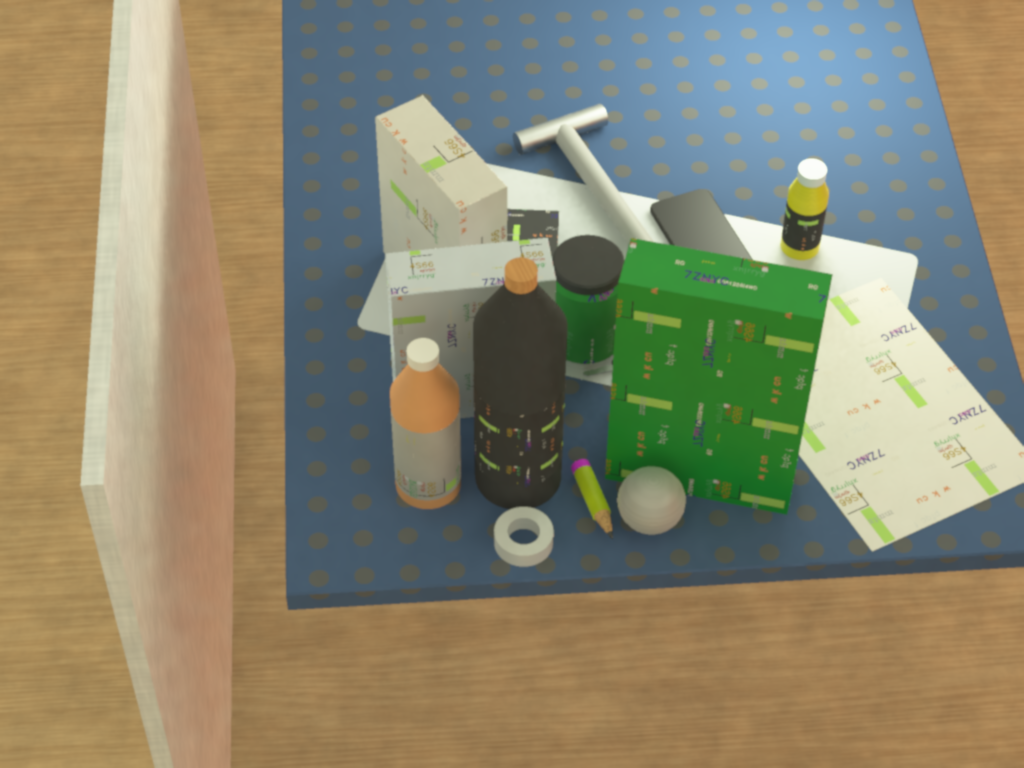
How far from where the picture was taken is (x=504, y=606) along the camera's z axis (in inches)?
121.31

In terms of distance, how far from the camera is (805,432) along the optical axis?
2.156 metres

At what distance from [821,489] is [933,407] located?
0.164 m

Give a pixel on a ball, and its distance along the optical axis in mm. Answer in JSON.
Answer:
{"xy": [651, 500], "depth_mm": 2028}

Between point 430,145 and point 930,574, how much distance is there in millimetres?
1331

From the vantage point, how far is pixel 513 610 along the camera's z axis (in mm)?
3077

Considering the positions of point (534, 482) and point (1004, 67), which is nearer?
point (534, 482)

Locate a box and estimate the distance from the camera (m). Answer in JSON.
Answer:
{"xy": [713, 371], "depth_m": 1.948}

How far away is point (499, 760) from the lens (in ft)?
9.587

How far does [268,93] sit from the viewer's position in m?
3.759

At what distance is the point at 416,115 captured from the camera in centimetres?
215.0

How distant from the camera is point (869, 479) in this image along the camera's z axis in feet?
6.953

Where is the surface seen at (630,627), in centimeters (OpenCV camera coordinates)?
(17.3, 35.6, 306.0)

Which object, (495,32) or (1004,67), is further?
(1004,67)

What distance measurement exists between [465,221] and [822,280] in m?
0.389

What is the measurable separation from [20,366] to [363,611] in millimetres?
734

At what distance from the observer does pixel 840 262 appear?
2304mm

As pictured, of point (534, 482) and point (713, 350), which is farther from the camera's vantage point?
point (534, 482)

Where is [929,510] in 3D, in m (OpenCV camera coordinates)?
(0.418, 0.127, 2.096)
